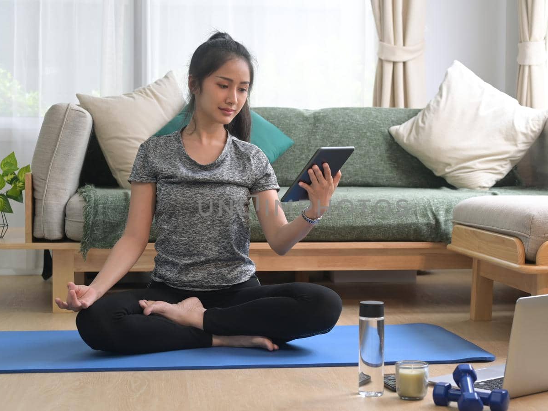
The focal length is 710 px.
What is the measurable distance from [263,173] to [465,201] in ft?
2.69

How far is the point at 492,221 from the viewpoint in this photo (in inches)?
85.7

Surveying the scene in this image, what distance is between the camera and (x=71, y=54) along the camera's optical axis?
355cm

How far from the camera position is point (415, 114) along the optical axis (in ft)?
10.8

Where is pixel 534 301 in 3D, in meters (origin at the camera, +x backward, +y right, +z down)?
(-1.43, 0.54, 0.20)

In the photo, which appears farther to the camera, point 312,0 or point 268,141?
point 312,0

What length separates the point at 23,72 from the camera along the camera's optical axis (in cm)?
351

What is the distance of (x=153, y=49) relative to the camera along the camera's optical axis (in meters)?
3.64

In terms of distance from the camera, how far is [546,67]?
11.5 ft

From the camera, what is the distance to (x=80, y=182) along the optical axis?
9.61 feet

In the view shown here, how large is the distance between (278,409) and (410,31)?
2638 millimetres

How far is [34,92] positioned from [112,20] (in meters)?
0.53

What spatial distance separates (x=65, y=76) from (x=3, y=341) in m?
1.85

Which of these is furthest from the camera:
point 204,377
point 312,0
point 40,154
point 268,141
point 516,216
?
point 312,0

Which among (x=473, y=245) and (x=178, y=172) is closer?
(x=178, y=172)

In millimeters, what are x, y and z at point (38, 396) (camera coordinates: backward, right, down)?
(-1528, -503, 408)

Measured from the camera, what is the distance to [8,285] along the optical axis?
3.20m

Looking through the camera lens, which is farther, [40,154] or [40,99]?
[40,99]

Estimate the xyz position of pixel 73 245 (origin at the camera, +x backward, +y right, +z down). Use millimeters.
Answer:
(-2485, -695, 138)

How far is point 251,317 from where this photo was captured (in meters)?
1.84

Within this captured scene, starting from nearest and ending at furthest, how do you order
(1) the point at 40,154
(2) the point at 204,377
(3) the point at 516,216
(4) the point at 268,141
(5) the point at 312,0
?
(2) the point at 204,377, (3) the point at 516,216, (1) the point at 40,154, (4) the point at 268,141, (5) the point at 312,0

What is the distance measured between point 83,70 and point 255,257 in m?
1.60

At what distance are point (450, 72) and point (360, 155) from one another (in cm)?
56
